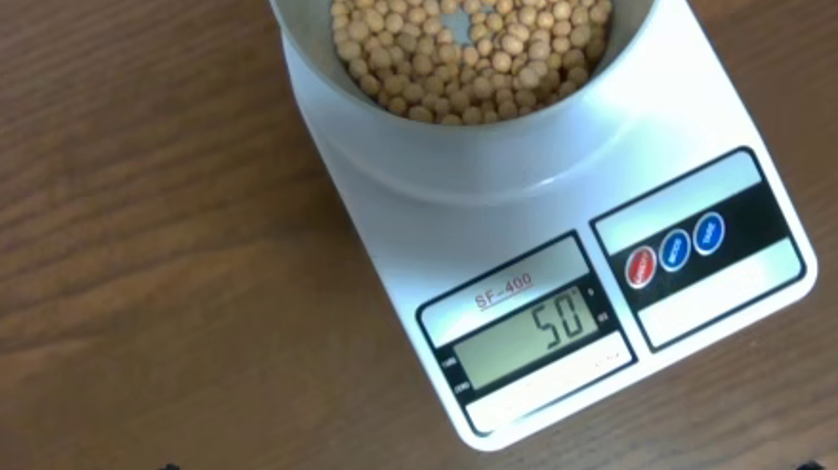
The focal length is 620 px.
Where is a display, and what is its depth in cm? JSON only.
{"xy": [554, 323], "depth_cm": 23.2}
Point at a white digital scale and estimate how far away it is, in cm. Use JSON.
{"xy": [565, 283], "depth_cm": 23.2}
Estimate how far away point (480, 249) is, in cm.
23.1
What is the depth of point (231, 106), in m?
0.26
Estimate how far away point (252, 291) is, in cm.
25.4
